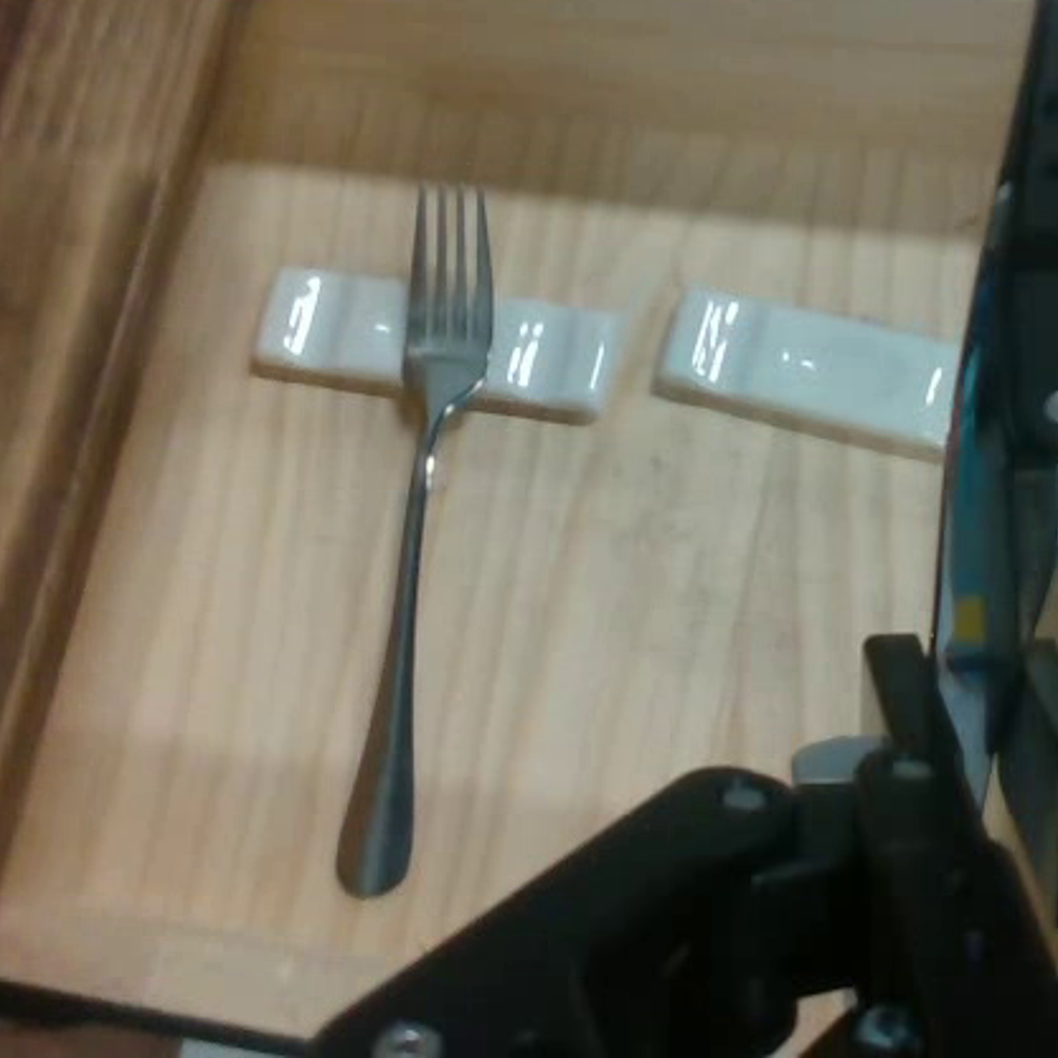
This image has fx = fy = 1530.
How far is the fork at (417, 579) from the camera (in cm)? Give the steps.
Physical span: about 21.8 cm
Endpoints: (379, 893), (464, 193)
Span in the image = sqrt((464 - 379)^2 + (893 - 193)^2) = 705 px
Distance from the camera = focal length * physical span / span in the image = 1530 * 21.8 / 705 = 47.3 cm
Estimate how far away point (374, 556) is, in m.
0.47
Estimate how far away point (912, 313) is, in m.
0.47
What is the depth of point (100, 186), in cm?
38.8
